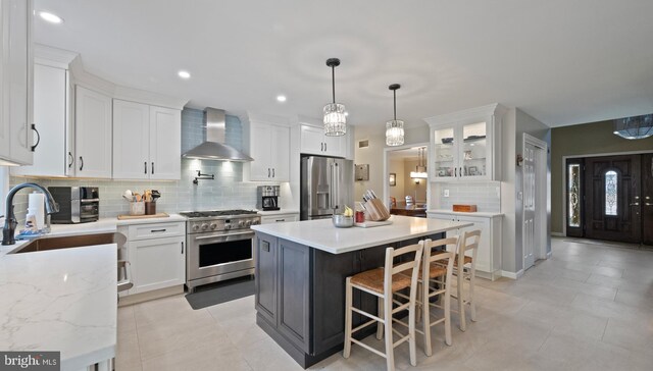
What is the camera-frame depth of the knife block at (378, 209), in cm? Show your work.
Edge pixels: (365, 211), (388, 211)
Real size across the line of sight ≈ 24.3 cm
Size in the image = 388 - 365 = 23 px
Focal length ≈ 280 px
Depth = focal length * real size / size in the image = 280 * 24.3 / 23 = 295.8 cm
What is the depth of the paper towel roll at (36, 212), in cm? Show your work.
Edge pixels: (36, 191), (37, 229)
Real size across the line of sight ≈ 29.7 cm
Size in the image = sqrt((37 - 36)^2 + (229 - 191)^2) = 38 px
Depth = focal length * real size / size in the image = 280 * 29.7 / 38 = 218.8 cm
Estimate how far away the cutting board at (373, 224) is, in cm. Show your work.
Edge pixels: (355, 224), (391, 223)
Real size across the line of sight ≈ 34.9 cm
Size in the image = sqrt((391 - 355)^2 + (224 - 223)^2) = 36 px
Depth = focal length * real size / size in the image = 280 * 34.9 / 36 = 271.4 cm
